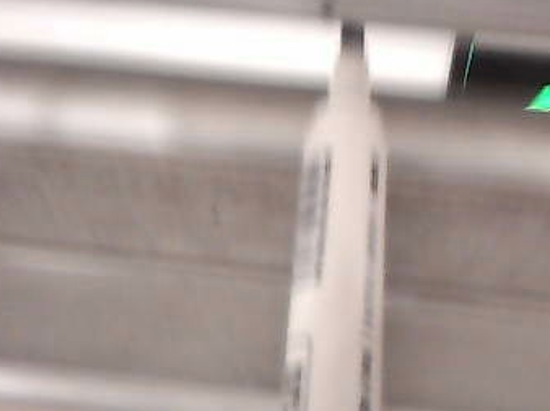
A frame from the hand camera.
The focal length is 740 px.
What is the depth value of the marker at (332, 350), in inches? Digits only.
4.2

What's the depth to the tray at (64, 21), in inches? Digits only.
5.9

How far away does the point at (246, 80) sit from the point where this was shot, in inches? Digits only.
6.0

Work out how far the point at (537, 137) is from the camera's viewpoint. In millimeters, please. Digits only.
140

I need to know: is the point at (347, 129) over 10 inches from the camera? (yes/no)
No

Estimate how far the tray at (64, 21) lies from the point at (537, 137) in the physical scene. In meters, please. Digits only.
0.094

